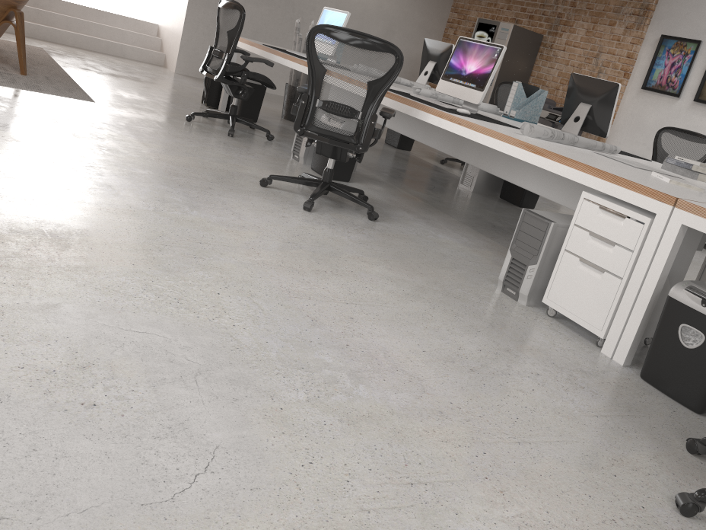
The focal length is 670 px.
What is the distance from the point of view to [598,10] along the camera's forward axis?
8522 mm

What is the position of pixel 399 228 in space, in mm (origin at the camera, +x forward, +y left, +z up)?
(4280, -298, 236)

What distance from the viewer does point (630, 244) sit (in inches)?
117

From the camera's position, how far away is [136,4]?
35.4ft

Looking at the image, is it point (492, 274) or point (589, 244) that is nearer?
point (589, 244)

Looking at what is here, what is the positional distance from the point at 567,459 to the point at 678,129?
501 cm

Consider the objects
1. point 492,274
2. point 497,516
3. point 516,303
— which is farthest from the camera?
point 492,274

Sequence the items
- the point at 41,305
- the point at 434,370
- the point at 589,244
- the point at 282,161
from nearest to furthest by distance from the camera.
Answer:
the point at 41,305 → the point at 434,370 → the point at 589,244 → the point at 282,161

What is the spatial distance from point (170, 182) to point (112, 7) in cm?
831

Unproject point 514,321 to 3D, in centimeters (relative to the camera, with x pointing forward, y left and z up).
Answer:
(317, -76, -27)

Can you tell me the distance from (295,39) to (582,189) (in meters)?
4.34

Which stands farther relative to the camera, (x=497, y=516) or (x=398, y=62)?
(x=398, y=62)

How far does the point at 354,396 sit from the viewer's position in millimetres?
2104

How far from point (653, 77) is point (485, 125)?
16.6ft

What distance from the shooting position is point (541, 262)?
133 inches

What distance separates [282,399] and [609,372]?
1.58m

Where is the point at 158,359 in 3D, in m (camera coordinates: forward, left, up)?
(2.01, 0.57, -0.28)

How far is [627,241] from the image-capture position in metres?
2.99

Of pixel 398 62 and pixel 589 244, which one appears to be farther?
pixel 398 62

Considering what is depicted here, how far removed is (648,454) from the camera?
2259mm

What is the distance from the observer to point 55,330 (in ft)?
6.57

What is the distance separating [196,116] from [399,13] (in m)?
5.39

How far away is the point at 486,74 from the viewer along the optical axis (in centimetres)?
444
